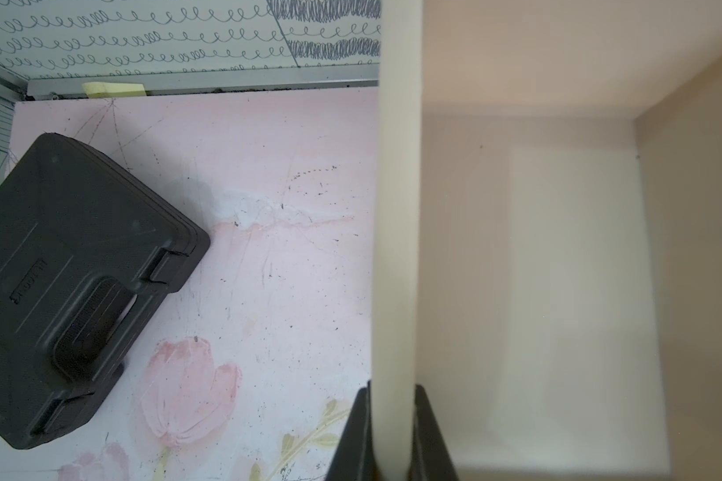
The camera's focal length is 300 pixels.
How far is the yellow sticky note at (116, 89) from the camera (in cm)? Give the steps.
Physical size ≈ 7.7 cm
Edges: (83, 89), (144, 89)
Apparent size = 144 − 83 = 61 px
Distance from the camera = focal length × physical size / apparent size = 300 × 7.7 / 61 = 37.9 cm
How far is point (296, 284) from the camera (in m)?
0.34
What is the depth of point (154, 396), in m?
0.33
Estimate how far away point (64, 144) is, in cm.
29.8
